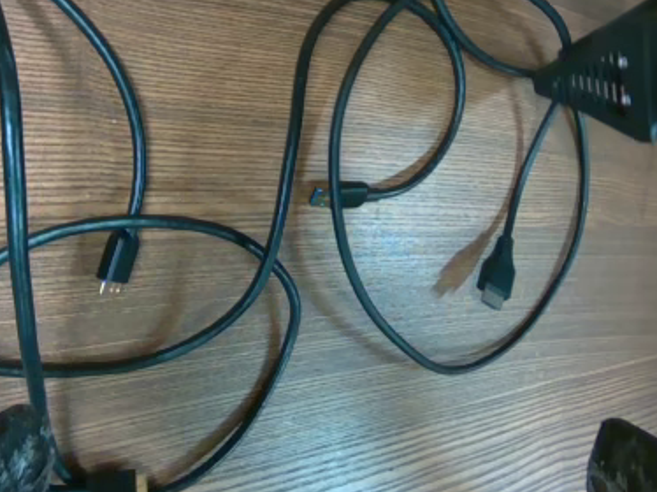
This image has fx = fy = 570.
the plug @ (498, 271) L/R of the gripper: right
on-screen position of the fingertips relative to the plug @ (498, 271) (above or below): below
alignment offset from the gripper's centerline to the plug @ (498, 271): right by 4 in; down by 4 in
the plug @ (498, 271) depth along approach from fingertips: 10 in
